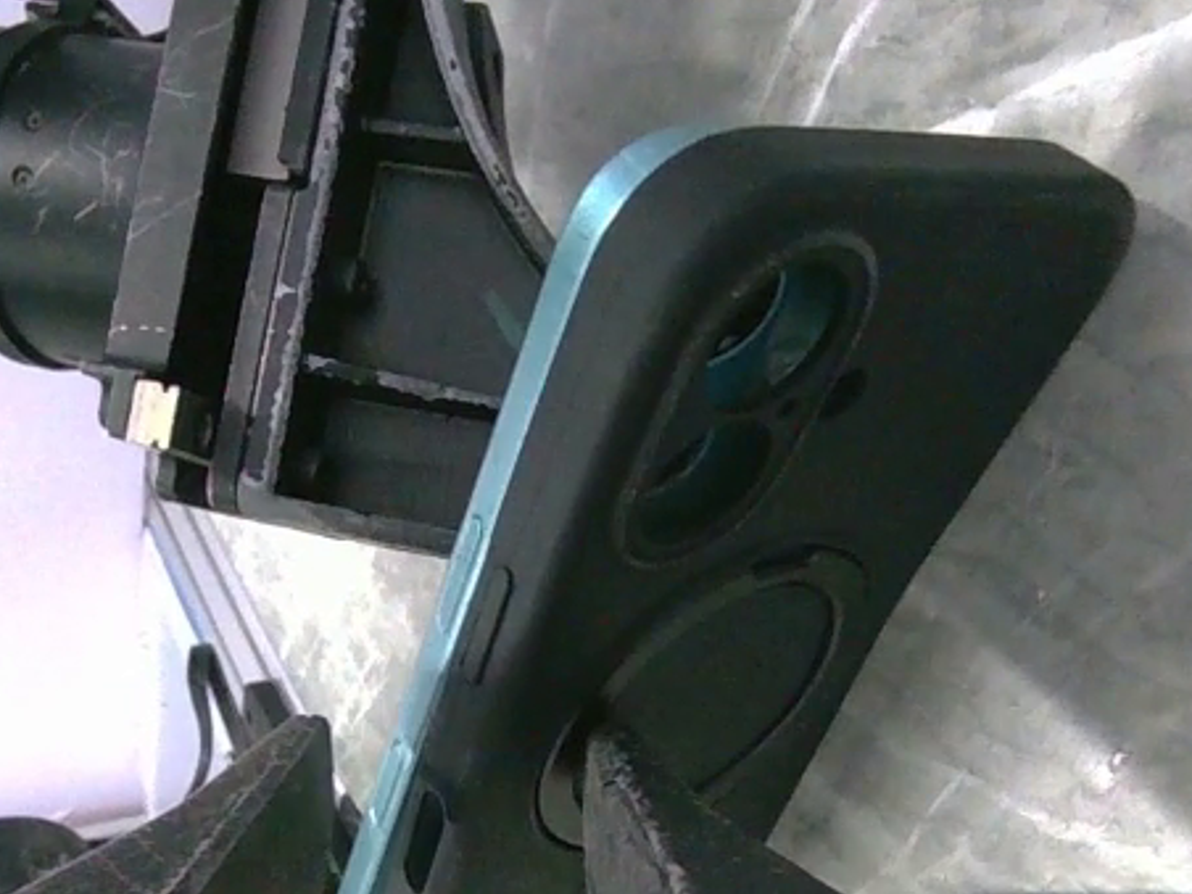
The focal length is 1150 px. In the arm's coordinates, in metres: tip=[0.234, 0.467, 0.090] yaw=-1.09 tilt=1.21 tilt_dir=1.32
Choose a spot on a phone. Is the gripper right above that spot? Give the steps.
Phone: pixel (821, 294)
Where the gripper would land: (776, 693)
Offset right in the image ≈ 0.040 m
Offset up in the image ≈ 0.055 m
Image right, in the arm's axes = (cos(yaw), sin(yaw)) = (cos(-1.09), sin(-1.09)) = (0.462, -0.887)
Image up, in the arm's axes = (-sin(yaw), cos(yaw)) = (0.887, 0.462)
Move = offset right * image right + offset up * image up = 0.040 * (0.462, -0.887) + 0.055 * (0.887, 0.462) = (0.067, -0.010) m
New position = tip + move = (0.234, 0.467) + (0.067, -0.010) = (0.301, 0.457) m
Length of the move = sqrt(0.067^2 + (-0.010)^2) = 0.068 m
Lined up (within 0.02 m)? 0.068 >= 0.02, so no
